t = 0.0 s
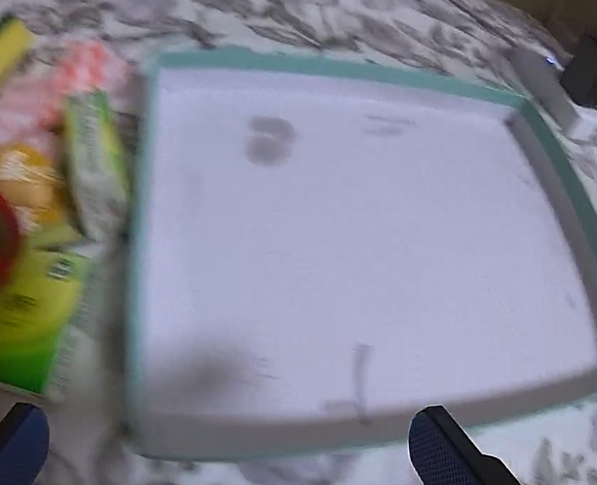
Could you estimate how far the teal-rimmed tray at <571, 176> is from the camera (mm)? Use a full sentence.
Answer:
The distance from the camera to the teal-rimmed tray at <571, 176> is 282 mm.
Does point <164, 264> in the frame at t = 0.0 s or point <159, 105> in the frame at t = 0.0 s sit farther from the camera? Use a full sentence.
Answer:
Given point <164, 264> in the frame at t = 0.0 s and point <159, 105> in the frame at t = 0.0 s, the farther one from the lens is point <159, 105> in the frame at t = 0.0 s.
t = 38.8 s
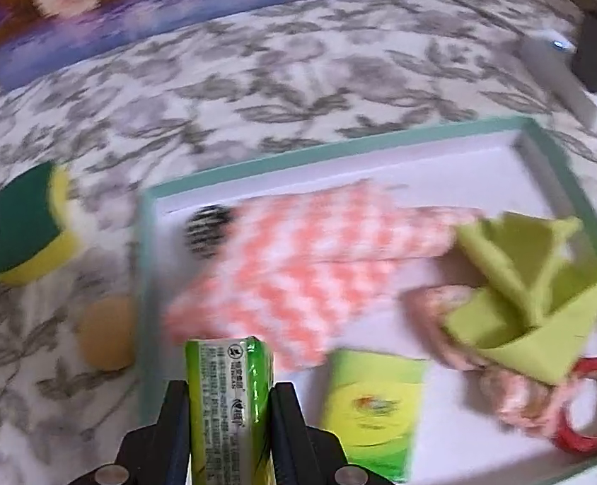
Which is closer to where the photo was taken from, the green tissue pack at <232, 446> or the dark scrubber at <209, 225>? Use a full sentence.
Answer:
Looking at the green tissue pack at <232, 446> and the dark scrubber at <209, 225>, what sits nearer the lens is the green tissue pack.
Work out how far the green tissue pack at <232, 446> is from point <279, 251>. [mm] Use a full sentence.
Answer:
The segment joining the green tissue pack at <232, 446> and point <279, 251> has a length of 102 mm.
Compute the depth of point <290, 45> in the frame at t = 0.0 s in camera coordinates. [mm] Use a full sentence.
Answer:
Seen from the camera, point <290, 45> in the frame at t = 0.0 s lies at a depth of 330 mm.
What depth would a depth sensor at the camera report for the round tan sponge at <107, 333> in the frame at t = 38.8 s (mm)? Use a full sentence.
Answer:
Relative to the camera, the round tan sponge at <107, 333> in the frame at t = 38.8 s sits at a depth of 248 mm.
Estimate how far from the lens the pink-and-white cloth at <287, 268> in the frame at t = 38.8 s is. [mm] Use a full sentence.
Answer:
Relative to the camera, the pink-and-white cloth at <287, 268> in the frame at t = 38.8 s sits at a depth of 201 mm.
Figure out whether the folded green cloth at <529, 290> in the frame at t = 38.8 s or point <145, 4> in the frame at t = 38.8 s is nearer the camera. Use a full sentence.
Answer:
Between point <145, 4> in the frame at t = 38.8 s and the folded green cloth at <529, 290> in the frame at t = 38.8 s, the lens is nearest to the folded green cloth at <529, 290> in the frame at t = 38.8 s.
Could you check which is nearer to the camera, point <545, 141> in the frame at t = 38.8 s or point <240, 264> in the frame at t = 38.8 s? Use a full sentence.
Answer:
Measured from the camera, the closer of point <545, 141> in the frame at t = 38.8 s and point <240, 264> in the frame at t = 38.8 s is point <240, 264> in the frame at t = 38.8 s.
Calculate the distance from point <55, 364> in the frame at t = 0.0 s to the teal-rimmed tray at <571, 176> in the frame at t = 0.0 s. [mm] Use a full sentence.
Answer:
The estimated distance from the teal-rimmed tray at <571, 176> in the frame at t = 0.0 s to point <55, 364> in the frame at t = 0.0 s is 348 mm.
